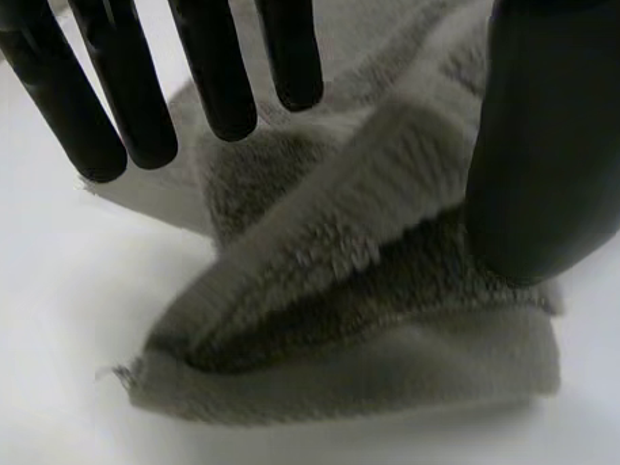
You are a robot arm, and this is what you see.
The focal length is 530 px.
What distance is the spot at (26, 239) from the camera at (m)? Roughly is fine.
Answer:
The spot at (26, 239) sits 0.33 metres from the camera.
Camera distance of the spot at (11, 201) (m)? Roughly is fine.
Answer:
In this image, the depth of the spot at (11, 201) is roughly 0.37 metres.
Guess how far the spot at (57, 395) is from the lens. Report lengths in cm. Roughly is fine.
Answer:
The camera sees the spot at (57, 395) at a depth of 25 centimetres.
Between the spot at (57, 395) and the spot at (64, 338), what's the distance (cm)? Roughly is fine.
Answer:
The spot at (57, 395) and the spot at (64, 338) are 3 centimetres apart.
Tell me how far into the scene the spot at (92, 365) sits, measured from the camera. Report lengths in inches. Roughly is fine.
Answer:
The range from the camera to the spot at (92, 365) is 10 inches.
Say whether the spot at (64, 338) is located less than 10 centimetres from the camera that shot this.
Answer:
no
